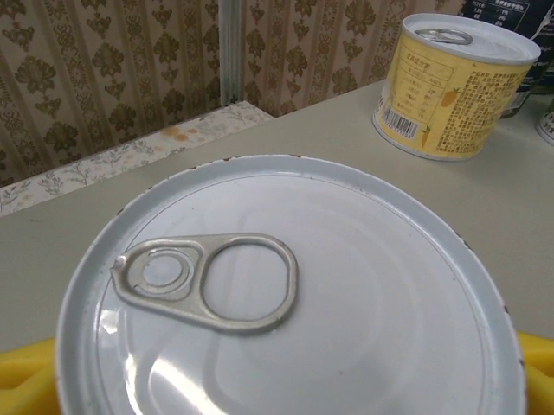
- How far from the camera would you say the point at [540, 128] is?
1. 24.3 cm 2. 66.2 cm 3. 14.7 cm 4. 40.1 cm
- 1.
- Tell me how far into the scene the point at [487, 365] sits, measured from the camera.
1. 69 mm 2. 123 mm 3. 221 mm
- 1.
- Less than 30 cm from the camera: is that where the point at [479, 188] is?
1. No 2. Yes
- 2.
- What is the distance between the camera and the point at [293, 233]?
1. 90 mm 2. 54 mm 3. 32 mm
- 1.
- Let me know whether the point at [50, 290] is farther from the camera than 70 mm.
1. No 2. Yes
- 2.
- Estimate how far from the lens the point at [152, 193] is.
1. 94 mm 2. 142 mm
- 1.
